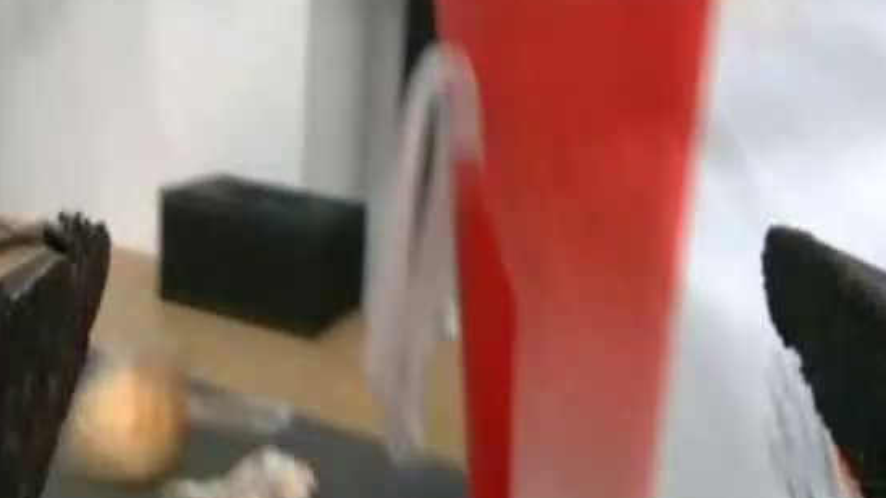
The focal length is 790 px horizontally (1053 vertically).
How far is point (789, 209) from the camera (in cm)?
16.4
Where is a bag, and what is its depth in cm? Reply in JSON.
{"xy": [725, 29], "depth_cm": 16.6}
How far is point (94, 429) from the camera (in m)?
0.520
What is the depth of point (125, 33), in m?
1.025
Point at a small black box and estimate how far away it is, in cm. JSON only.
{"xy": [256, 253], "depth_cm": 81.4}
